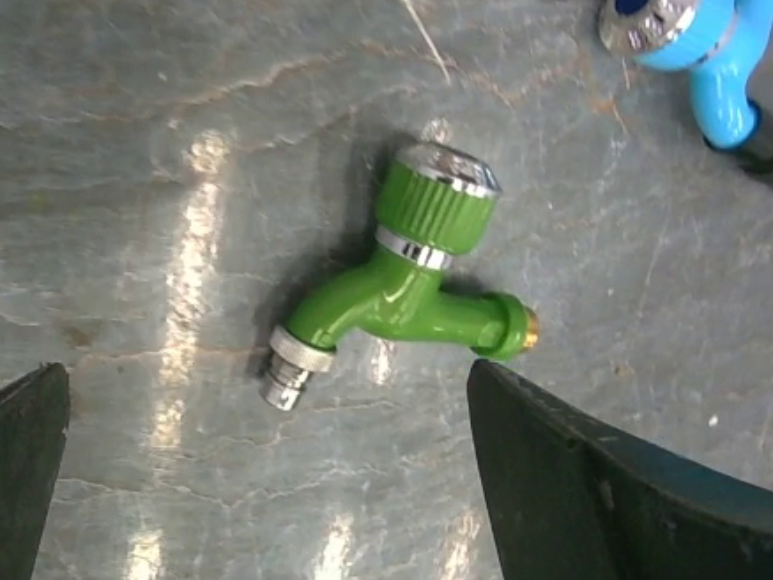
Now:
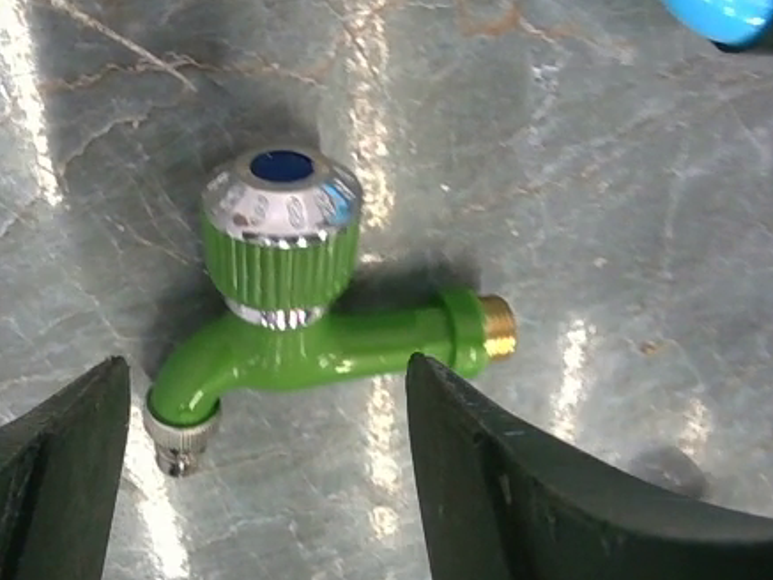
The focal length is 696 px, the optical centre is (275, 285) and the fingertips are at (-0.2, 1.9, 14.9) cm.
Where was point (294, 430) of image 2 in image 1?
[402, 382]
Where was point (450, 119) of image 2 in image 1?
[565, 158]
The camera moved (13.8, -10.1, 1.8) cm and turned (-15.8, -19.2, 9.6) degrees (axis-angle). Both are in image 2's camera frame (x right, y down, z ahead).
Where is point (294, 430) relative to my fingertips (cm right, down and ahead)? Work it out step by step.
In image 1: (402, 382)
Lens distortion: small
Corrected for the turn = (402, 382) rotated by (15.8, 19.2, -9.6) degrees = (671, 140)
Parallax in x = 671 - 294 = 377 px
Pixels from centre = 671 - 275 = 396 px
Depth = (focal length × move right - pixels from centre × move ahead) / parallax = (696 × 13.8 - 396 × 1.8) / 377 = (9604.8 - 712.8) / 377 = 8892 / 377 = 23.6 cm
Right of the camera = (x - centre x) × depth / focal length = (294 - 275) × 23.6 / 696 = 0.6 cm
Down from the camera = (y - centre y) × depth / focal length = (430 - 285) × 23.6 / 696 = 4.9 cm
Offset = (right, down, depth) - fingertips = (0.6, 4.9, 23.6) - (-0.2, 1.9, 14.9) = (0.8, 3.0, 8.7) cm
Between the fingers? no
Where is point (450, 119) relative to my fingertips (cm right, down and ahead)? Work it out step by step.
In image 1: (565, 158)
Lens distortion: small
Corrected for the turn = (565, 158) rotated by (15.8, 19.2, -9.6) degrees = (904, -213)
Parallax in x = 904 - 450 = 454 px
Pixels from centre = 904 - 275 = 629 px
Depth = (focal length × move right - pixels from centre × move ahead) / parallax = (696 × 13.8 - 629 × 1.8) / 454 = (9604.8 - 1132.2) / 454 = 8472.6 / 454 = 18.7 cm
Right of the camera = (x - centre x) × depth / focal length = (450 - 275) × 18.7 / 696 = 4.7 cm
Down from the camera = (y - centre y) × depth / focal length = (119 - 285) × 18.7 / 696 = -4.5 cm
Offset = (right, down, depth) - fingertips = (4.7, -4.5, 18.7) - (-0.2, 1.9, 14.9) = (4.9, -6.4, 3.8) cm
Between the fingers? no
